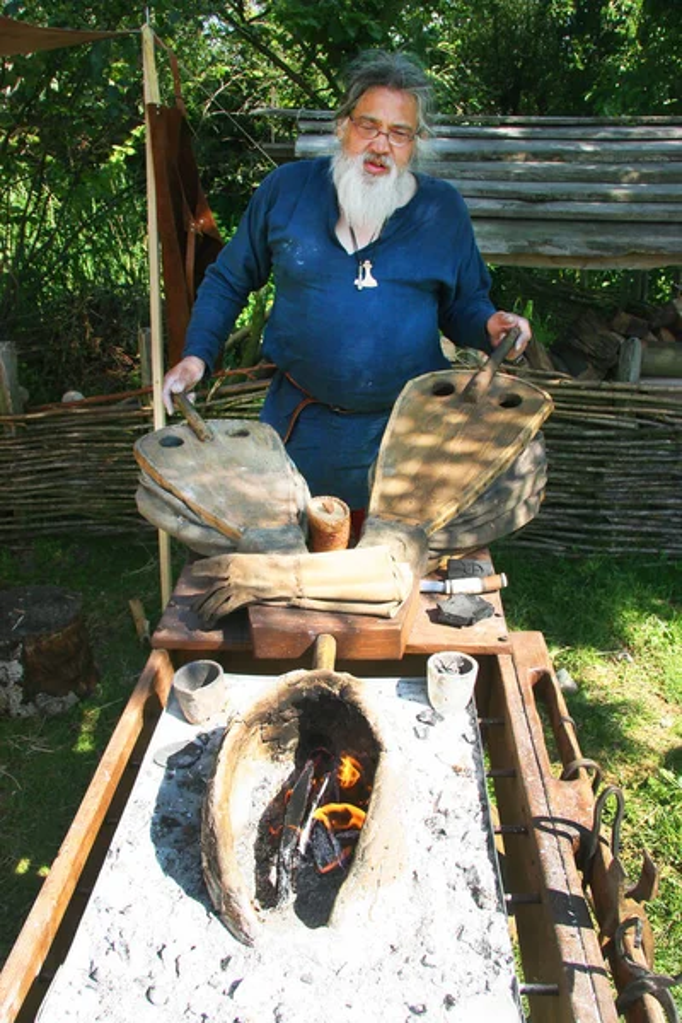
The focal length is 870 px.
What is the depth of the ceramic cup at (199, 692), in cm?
188.0
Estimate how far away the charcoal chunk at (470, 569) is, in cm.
228.5
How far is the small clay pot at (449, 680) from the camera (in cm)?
189.4
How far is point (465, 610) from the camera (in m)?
2.156
